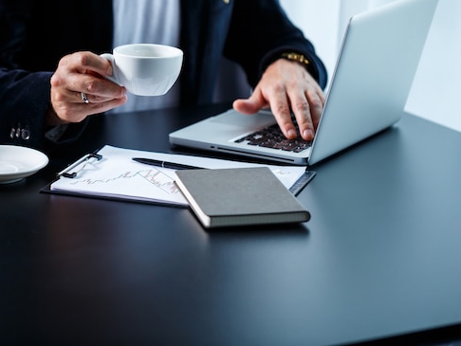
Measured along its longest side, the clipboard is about 0.3 meters.
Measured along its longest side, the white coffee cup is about 0.1 meters.
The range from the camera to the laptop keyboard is 1.4 meters.
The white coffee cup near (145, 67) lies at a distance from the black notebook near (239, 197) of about 0.2 meters.
